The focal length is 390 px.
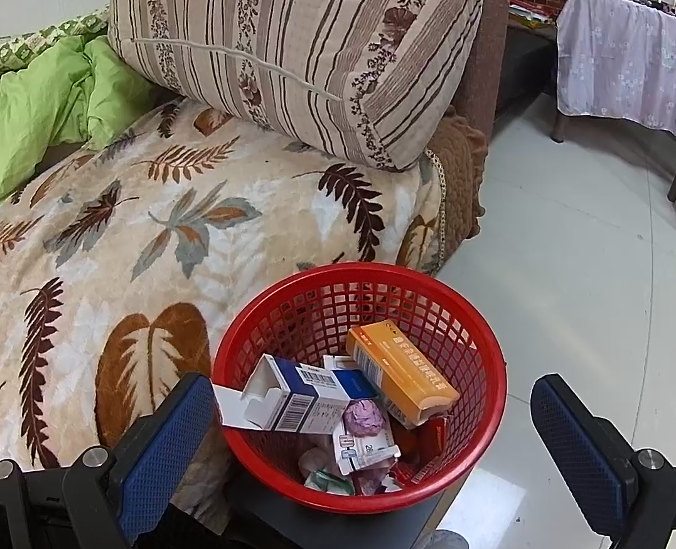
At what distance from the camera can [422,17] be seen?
1.029 feet

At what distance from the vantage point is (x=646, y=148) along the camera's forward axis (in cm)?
150.9

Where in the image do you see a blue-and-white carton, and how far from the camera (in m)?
(299, 398), 0.255 m

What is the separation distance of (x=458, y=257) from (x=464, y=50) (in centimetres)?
66.6

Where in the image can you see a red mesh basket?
(491,394)

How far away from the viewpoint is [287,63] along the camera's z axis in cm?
43.0

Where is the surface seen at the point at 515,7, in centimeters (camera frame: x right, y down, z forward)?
(105.5, -165.1, 177.0)

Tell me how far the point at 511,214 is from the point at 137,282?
107.3 cm

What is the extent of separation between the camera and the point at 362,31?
13.62 inches

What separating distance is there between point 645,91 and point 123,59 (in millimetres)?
1847

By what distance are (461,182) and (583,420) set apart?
53.7cm

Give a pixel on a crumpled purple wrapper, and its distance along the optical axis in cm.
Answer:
(363, 418), 29.3 cm

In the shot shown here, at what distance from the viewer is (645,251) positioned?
3.080 feet

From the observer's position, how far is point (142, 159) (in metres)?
0.560

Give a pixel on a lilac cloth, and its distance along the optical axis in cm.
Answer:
[650, 62], 100.4 cm

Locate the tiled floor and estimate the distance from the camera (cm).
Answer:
(631, 300), 80.5 cm

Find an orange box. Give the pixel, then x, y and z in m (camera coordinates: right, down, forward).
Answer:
(402, 373), at (0.050, 0.077, 0.292)

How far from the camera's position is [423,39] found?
1.070ft

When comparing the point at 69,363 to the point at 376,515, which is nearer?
the point at 69,363

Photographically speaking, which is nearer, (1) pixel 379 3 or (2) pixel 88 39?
(1) pixel 379 3

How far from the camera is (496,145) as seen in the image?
145.5 cm

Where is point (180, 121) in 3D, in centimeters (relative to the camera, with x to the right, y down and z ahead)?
(-32.2, -30.1, 68.5)

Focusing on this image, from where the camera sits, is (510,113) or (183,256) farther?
(510,113)
